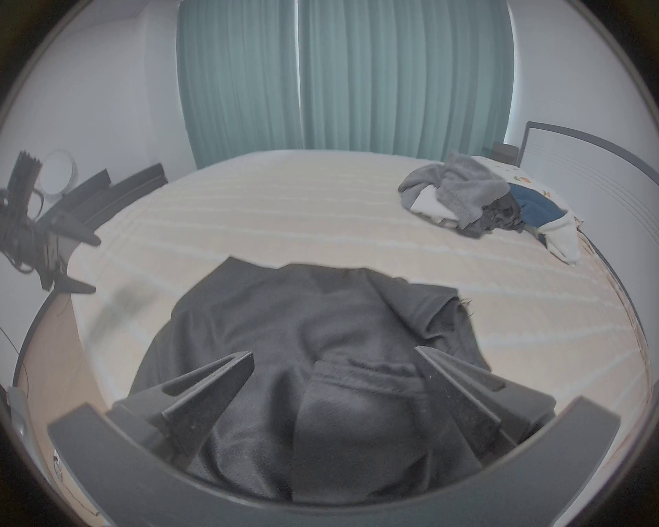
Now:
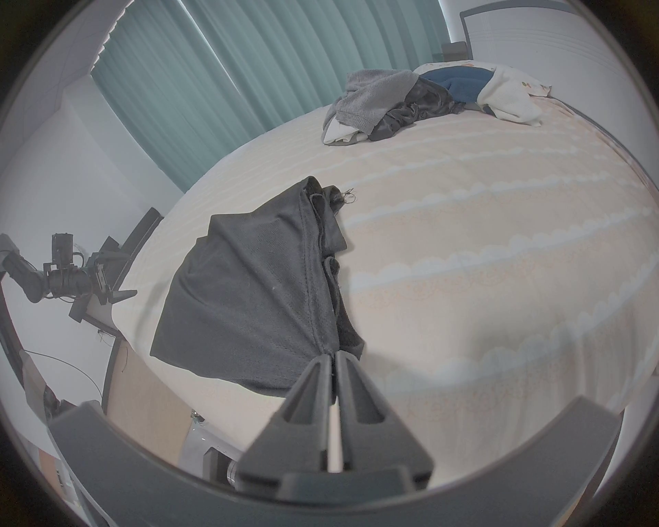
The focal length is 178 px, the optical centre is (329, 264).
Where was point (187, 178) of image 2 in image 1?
[206, 153]
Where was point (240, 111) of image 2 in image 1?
[290, 116]
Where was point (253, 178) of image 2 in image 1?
[311, 202]
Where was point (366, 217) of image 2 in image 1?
[486, 343]
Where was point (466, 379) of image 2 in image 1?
out of view
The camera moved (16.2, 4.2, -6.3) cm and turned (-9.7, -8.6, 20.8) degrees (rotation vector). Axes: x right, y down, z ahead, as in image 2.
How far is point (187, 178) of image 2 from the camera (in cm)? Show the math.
Same point in image 1: (206, 153)
Lens distortion: too large to triangulate
Depth ≈ 181.6 cm
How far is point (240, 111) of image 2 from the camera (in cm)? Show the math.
Same point in image 1: (290, 116)
Lens distortion: too large to triangulate
Depth ≈ 119.6 cm
